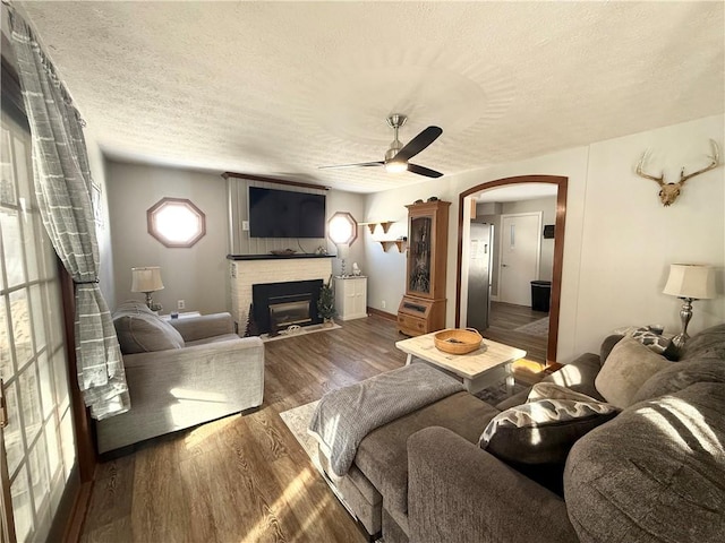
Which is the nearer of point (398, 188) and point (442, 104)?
point (442, 104)

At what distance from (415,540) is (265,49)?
2.22m

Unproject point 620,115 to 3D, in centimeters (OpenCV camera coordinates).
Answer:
(192, -116, 219)

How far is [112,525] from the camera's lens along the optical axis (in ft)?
4.66

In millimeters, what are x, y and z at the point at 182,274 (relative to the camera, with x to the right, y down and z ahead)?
(-2442, 39, 3996)

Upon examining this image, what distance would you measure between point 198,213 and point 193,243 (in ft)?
1.41

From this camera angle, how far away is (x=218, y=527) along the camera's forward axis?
1.42 metres

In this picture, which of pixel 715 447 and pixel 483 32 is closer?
pixel 715 447

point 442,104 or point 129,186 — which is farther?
point 129,186

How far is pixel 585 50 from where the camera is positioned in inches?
56.2

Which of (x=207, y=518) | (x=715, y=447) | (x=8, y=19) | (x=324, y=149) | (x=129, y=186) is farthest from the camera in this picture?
(x=129, y=186)

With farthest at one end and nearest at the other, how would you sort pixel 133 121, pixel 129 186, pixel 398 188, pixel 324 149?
pixel 398 188 → pixel 129 186 → pixel 324 149 → pixel 133 121

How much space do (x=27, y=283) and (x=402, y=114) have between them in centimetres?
222

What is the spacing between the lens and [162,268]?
385cm

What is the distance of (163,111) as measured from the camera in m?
2.14

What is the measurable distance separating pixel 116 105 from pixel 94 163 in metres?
0.85

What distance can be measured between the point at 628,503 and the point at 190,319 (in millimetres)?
3266

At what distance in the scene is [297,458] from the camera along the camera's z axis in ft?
6.14

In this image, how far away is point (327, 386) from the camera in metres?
2.81

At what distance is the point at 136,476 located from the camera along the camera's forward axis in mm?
1710

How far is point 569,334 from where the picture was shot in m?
3.07

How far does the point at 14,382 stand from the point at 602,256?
4.01 meters

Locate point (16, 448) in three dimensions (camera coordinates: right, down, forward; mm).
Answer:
(-1230, 630, 1044)
